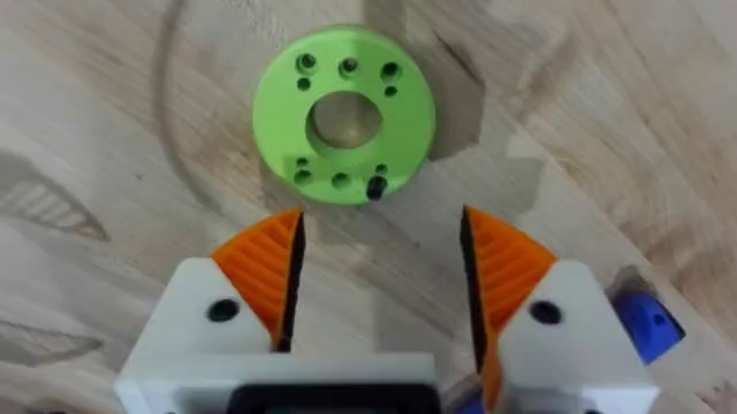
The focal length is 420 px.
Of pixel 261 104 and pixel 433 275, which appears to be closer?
pixel 261 104

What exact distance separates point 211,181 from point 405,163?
0.11 metres

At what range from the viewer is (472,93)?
21.7 cm

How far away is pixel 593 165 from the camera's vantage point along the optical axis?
241mm

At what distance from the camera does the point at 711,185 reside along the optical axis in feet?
0.82

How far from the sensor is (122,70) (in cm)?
20.6

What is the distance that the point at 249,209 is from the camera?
0.25 metres

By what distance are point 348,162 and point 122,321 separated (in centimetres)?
20.6

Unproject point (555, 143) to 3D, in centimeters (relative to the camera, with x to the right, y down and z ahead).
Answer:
(10.1, -3.2, 23.4)

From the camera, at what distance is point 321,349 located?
0.31 metres

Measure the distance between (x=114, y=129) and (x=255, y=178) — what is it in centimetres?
7.5

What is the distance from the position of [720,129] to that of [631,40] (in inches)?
3.15

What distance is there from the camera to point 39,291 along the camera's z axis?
0.28 meters

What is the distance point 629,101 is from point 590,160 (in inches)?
1.42

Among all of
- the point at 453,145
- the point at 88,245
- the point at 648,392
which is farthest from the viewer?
the point at 88,245

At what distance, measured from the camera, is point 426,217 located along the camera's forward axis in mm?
256

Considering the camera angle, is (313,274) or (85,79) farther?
(313,274)

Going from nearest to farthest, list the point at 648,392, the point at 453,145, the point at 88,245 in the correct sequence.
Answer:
the point at 648,392, the point at 453,145, the point at 88,245

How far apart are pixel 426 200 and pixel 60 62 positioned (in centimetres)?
20.0

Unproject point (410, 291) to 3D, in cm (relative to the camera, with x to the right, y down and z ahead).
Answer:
(2.5, 6.2, 28.5)

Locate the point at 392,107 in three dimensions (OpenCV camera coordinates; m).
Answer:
(0.009, -0.044, 0.199)

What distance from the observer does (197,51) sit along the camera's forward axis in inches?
7.97

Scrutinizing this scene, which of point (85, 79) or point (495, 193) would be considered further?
point (495, 193)
